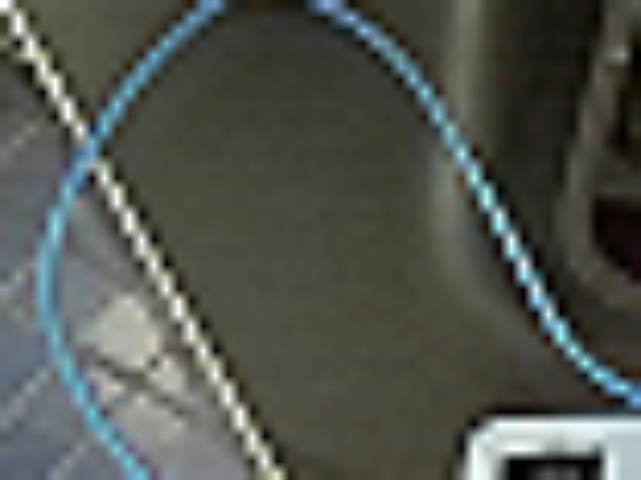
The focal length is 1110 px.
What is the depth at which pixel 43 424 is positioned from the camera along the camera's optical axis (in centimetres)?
71.1

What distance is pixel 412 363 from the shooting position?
0.358 meters

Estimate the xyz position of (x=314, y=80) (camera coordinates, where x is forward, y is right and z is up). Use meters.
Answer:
(0.320, -0.001, 0.047)

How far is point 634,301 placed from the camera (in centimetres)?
34.5

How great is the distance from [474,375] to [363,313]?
0.153 ft

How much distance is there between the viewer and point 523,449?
14.85 inches

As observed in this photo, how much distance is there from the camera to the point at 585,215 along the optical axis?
0.328m

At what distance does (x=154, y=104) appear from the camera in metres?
0.310

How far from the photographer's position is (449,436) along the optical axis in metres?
0.371

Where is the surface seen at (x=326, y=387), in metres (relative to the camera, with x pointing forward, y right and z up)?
(0.353, 0.003, -0.046)

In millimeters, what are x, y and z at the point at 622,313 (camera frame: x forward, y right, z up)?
(369, 102, -25)

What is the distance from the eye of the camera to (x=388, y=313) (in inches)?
13.78

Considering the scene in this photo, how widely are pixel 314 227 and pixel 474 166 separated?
53 mm

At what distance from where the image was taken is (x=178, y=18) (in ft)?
0.999
